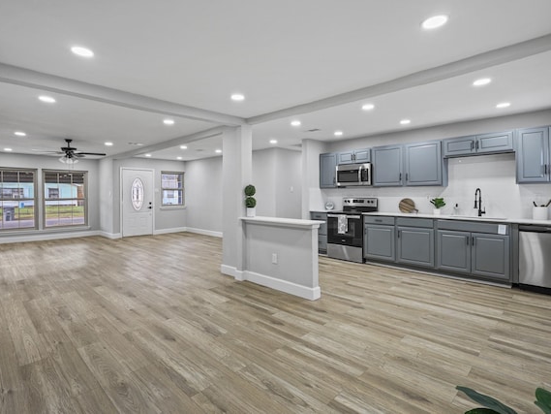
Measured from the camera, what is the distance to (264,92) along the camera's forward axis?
365 centimetres

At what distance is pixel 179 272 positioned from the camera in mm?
5267

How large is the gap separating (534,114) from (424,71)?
271 centimetres

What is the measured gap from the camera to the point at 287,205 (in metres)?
8.16

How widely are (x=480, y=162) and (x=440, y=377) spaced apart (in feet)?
13.2

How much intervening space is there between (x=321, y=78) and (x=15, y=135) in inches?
239

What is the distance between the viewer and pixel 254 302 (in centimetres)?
387

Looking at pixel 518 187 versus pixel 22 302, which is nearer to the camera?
pixel 22 302

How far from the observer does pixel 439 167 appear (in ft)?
17.4

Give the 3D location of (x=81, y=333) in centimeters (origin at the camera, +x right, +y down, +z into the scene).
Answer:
(-187, 122, 303)

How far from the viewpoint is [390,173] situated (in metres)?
5.91

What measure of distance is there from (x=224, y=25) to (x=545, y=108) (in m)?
4.62

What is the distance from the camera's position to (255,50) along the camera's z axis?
2617 millimetres

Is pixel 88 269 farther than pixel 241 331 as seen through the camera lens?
Yes

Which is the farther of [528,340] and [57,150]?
[57,150]

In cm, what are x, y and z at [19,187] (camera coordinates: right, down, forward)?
(-713, -54, 873)

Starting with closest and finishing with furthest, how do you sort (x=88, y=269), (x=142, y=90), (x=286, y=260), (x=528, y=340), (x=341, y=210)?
(x=528, y=340)
(x=142, y=90)
(x=286, y=260)
(x=88, y=269)
(x=341, y=210)

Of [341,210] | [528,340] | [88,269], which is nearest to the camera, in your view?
[528,340]

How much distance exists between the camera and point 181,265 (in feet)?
19.1

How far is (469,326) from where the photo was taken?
316 centimetres

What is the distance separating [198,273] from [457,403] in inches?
157

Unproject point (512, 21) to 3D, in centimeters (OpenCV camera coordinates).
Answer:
(167, -130, 225)

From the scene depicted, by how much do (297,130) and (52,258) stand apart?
5.62 meters
